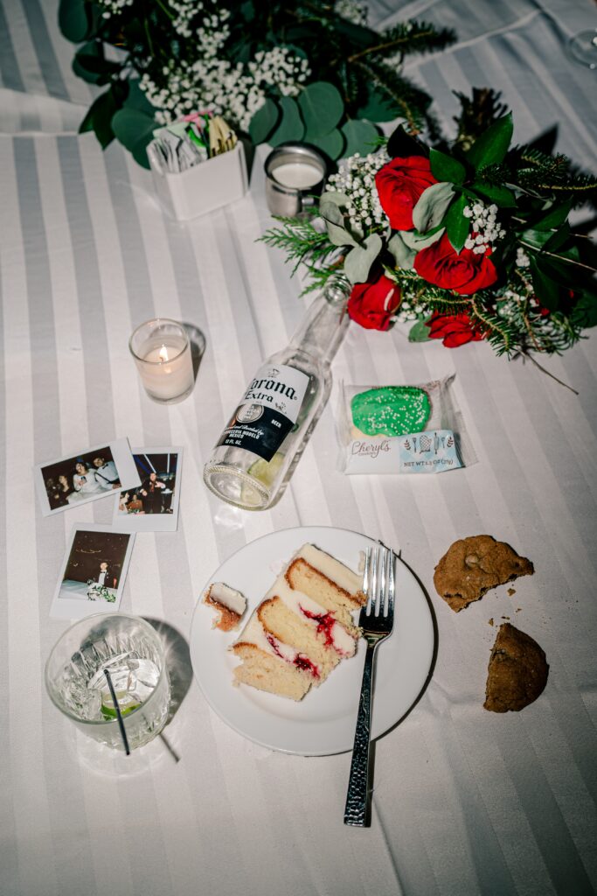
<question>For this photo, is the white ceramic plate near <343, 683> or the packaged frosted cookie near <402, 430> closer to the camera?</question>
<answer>That's the white ceramic plate.</answer>
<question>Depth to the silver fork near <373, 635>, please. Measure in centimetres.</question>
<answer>Depth: 52.2 cm.</answer>
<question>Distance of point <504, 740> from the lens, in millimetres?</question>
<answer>Close to 514 mm.</answer>
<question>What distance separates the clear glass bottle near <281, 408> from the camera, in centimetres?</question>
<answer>That's 57.2 cm.</answer>
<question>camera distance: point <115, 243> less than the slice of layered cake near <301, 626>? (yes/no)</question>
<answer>No.</answer>
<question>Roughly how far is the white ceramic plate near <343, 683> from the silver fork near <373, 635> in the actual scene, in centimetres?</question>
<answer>4.1 cm or so.</answer>
